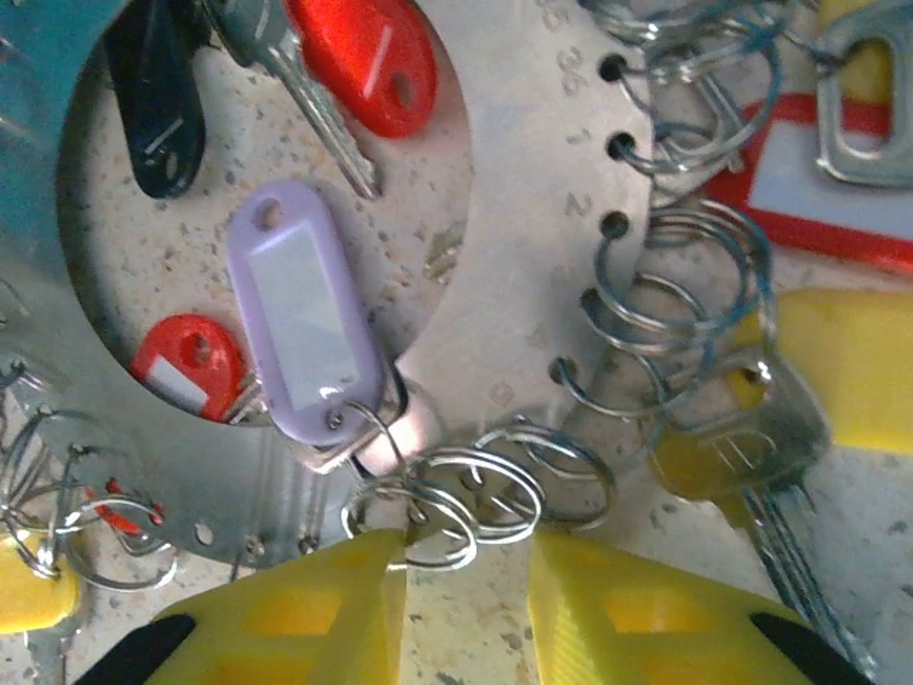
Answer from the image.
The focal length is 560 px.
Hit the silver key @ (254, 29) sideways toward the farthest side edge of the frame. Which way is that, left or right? right
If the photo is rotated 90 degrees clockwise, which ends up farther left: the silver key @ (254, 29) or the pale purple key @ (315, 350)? the pale purple key
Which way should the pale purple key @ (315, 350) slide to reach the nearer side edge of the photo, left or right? left
